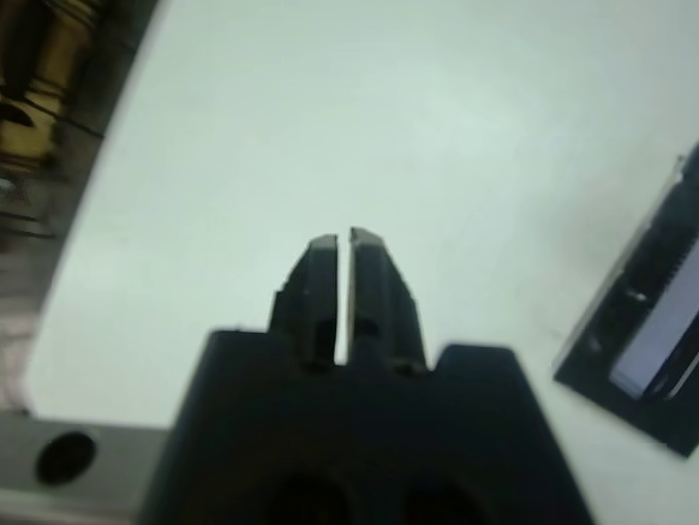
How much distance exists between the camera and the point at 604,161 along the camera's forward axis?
17.5 centimetres

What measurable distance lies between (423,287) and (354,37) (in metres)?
0.184

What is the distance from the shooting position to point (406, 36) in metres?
0.235

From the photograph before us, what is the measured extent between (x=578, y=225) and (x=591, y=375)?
72 millimetres

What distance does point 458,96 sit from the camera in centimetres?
21.4

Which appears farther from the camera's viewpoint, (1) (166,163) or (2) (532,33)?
(1) (166,163)

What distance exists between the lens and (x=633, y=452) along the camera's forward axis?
158 mm

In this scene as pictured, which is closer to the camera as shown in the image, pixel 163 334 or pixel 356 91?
pixel 356 91

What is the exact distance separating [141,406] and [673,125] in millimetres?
445

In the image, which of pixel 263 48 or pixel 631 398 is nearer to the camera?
pixel 631 398

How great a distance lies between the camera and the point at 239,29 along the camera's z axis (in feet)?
1.046

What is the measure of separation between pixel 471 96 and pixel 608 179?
0.086 metres

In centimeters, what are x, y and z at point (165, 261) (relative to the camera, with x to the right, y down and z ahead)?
(-17.9, -0.1, 33.9)

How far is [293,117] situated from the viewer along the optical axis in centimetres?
27.6

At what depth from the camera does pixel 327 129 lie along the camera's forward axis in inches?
10.21

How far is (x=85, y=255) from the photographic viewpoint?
41.9 cm

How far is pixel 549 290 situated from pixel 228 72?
31.1 centimetres

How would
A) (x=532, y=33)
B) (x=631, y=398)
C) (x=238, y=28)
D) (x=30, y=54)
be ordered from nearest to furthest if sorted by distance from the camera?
(x=631, y=398) → (x=532, y=33) → (x=238, y=28) → (x=30, y=54)

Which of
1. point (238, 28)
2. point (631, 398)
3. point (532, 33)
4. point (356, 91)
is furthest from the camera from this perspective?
point (238, 28)

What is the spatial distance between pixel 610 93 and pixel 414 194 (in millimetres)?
106

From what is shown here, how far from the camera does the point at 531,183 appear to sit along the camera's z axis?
19.0 cm

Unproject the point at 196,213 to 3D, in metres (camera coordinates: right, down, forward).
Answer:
(-0.140, -0.045, 0.321)

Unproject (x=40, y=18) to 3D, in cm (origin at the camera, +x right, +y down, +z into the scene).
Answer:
(-140.3, -111.0, 153.8)
